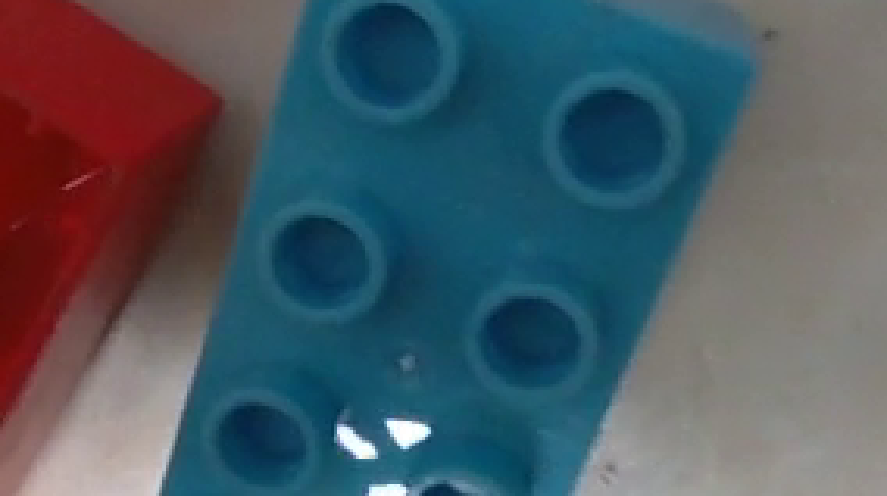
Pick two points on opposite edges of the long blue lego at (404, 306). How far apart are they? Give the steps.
Physical span ≈ 3.2 cm
Opposite edges: (237, 244), (617, 386)
Apparent span = sqrt((617 - 237)^2 + (386 - 244)^2) = 406 px
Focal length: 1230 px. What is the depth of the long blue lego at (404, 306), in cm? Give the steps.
Depth = focal length * physical span / apparent span = 1230 * 3.2 / 406 = 9.7 cm
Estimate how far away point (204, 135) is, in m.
0.108
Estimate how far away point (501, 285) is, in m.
0.092
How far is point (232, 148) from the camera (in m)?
0.112
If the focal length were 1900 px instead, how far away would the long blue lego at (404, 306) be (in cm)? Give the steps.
Depth = focal length * physical span / apparent span = 1900 * 3.2 / 406 = 15.0 cm
